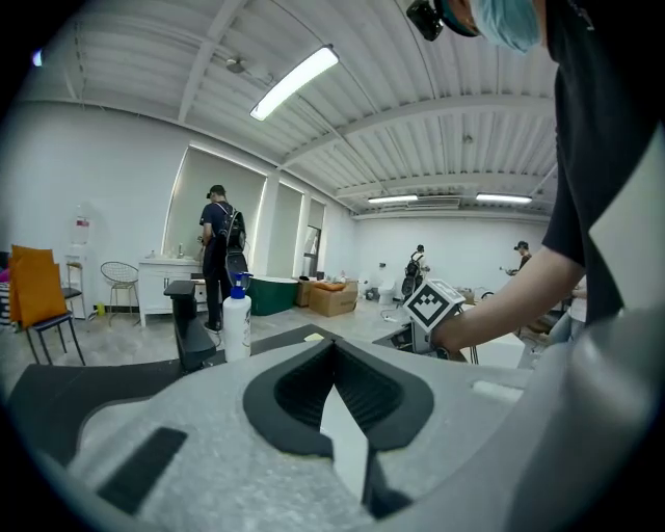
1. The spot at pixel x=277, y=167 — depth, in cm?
285.6
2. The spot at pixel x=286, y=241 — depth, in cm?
348.8
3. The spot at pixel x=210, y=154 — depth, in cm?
195.0
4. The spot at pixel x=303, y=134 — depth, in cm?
212.9
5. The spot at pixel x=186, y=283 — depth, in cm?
22.1
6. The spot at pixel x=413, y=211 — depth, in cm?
389.7
